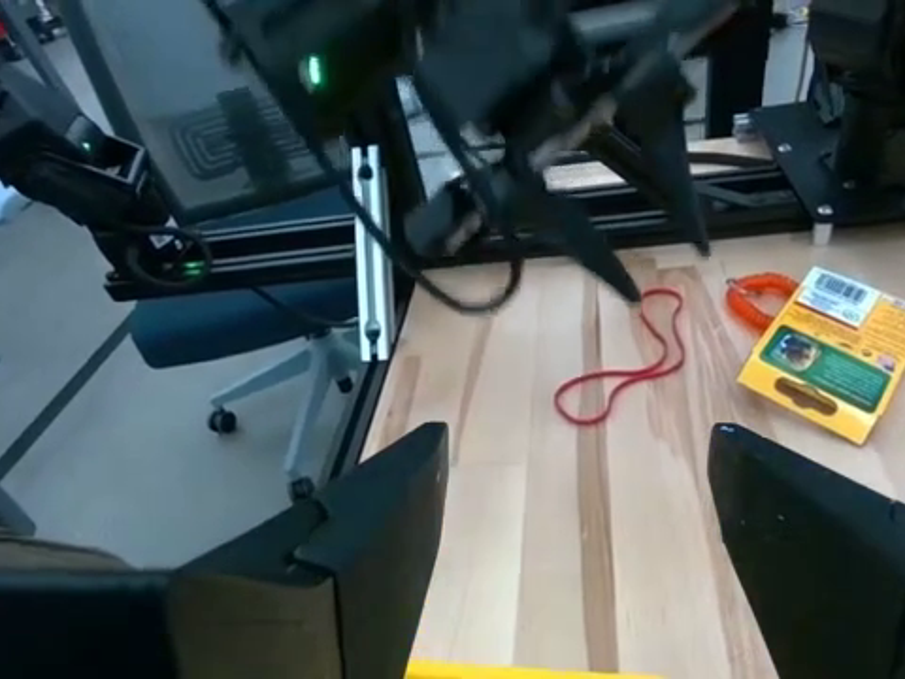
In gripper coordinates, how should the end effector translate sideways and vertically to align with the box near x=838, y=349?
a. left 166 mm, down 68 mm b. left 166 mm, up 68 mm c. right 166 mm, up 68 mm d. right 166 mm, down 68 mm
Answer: d.
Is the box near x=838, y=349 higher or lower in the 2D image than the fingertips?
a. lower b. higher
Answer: b.
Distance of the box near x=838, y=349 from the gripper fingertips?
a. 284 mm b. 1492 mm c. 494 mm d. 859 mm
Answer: a.
